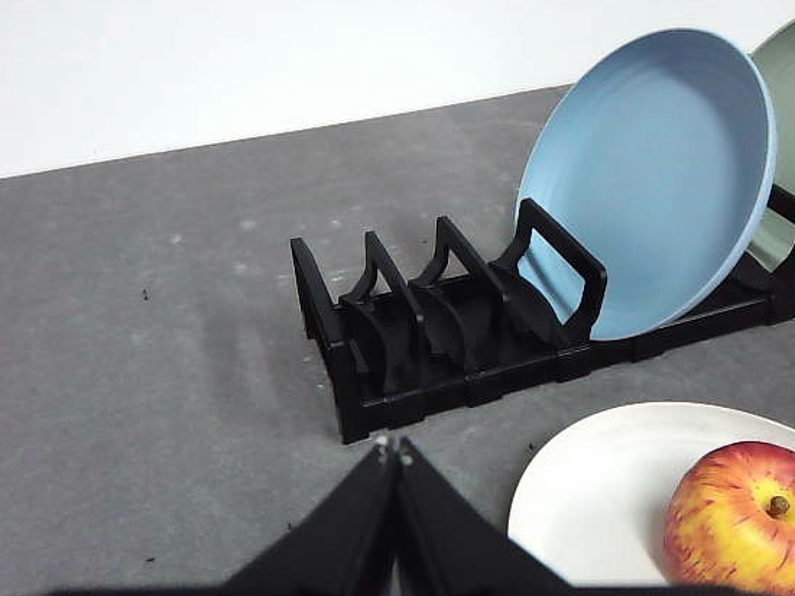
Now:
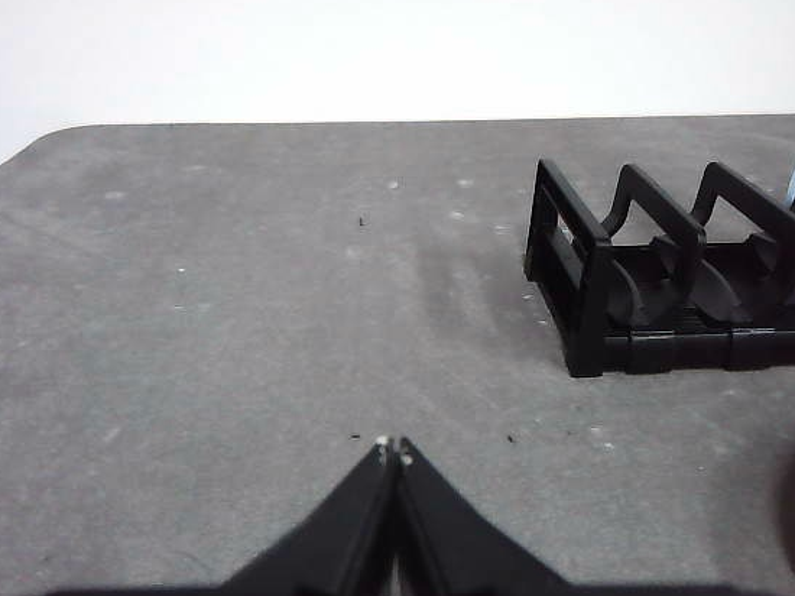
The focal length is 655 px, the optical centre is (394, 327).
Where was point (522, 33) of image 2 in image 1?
[283, 49]
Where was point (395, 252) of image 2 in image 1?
[181, 328]
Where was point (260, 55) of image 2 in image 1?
[12, 106]
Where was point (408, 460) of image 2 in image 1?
on the gripper
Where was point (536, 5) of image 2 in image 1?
[290, 20]
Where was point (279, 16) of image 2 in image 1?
[23, 64]
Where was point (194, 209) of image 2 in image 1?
out of view
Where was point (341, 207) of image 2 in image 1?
[124, 279]
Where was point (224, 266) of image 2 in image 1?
[6, 381]
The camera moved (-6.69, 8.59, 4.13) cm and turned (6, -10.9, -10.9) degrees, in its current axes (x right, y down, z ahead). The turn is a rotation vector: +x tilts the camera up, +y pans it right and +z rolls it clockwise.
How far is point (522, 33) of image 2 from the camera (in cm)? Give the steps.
Same point in image 1: (283, 49)
Lens distortion: small
Without the rotation = (283, 49) rotated by (-6, 10.9, 10.9) degrees = (455, 125)
Parallax in y = 125 − 33 = 92 px
Pixels from centre = 125 − 327 = -202 px
Depth = (focal length × move down − pixels from centre × move ahead) / parallax = (655 × 8.59 − (-202) × 4.13) / 92 = (5626.45 − (-834.26)) / 92 = 6460.71 / 92 = 70.2 cm
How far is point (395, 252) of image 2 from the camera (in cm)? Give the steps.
Same point in image 1: (181, 328)
Lens distortion: small
Without the rotation = (181, 328) rotated by (-6, 10.9, 10.9) degrees = (308, 368)
Parallax in y = 368 − 252 = 116 px
Pixels from centre = 368 − 327 = 41 px
Depth = (focal length × move down − pixels from centre × move ahead) / parallax = (655 × 8.59 − 41 × 4.13) / 116 = (5626.45 − 169.33) / 116 = 5457.12 / 116 = 47.0 cm
